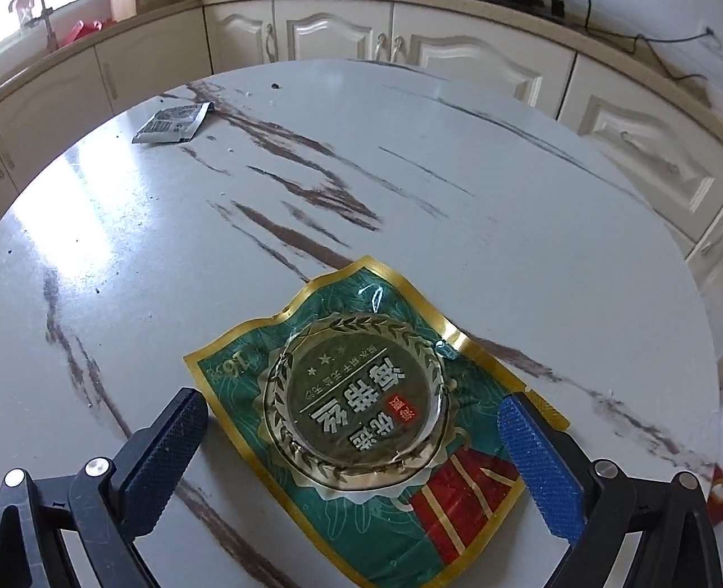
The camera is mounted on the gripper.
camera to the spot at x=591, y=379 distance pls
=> 12.0 centimeters
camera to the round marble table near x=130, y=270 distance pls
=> 14.5 centimeters
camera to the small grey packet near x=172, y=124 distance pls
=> 22.5 centimeters
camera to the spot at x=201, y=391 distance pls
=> 10.9 centimeters
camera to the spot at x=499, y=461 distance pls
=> 9.9 centimeters
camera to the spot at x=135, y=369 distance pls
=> 11.5 centimeters
